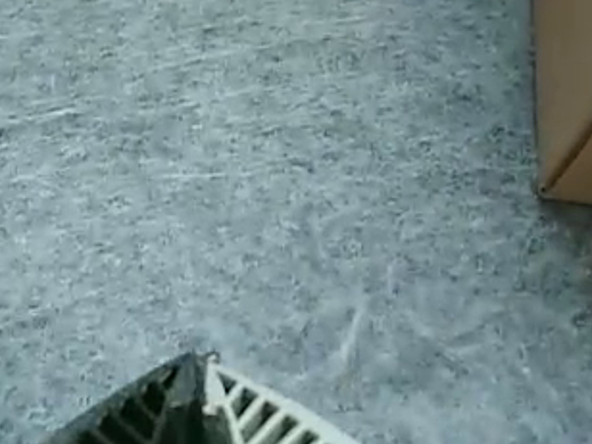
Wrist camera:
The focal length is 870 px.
depth reading for point x=27, y=414 ... 17.3 centimetres
depth reading for point x=452, y=423 ... 18.0 centimetres
depth reading for point x=147, y=233 ... 19.5 centimetres
